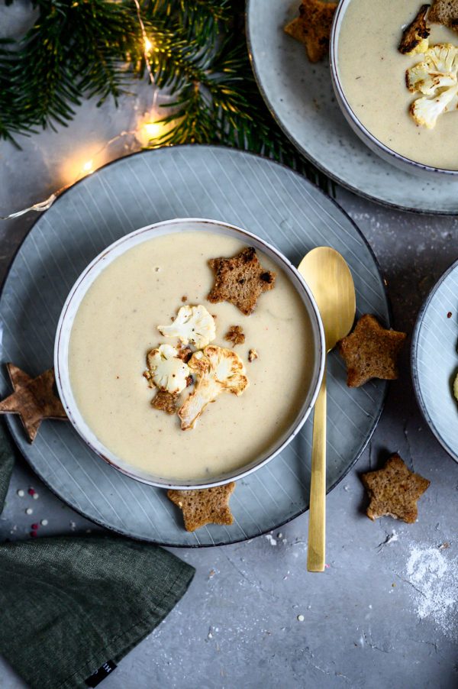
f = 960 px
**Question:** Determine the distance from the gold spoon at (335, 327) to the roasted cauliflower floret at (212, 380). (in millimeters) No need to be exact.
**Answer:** 95 millimetres

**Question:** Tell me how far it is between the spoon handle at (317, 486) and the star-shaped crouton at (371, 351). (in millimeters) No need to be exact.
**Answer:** 88 millimetres

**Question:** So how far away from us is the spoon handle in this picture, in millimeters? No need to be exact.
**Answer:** 589 millimetres

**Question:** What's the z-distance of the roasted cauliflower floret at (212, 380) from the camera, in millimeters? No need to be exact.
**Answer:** 552 millimetres

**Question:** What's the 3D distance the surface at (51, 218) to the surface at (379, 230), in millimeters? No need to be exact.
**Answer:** 218 millimetres

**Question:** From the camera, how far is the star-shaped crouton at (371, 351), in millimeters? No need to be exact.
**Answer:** 586 millimetres

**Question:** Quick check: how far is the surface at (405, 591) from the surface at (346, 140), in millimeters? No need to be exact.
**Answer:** 302 millimetres

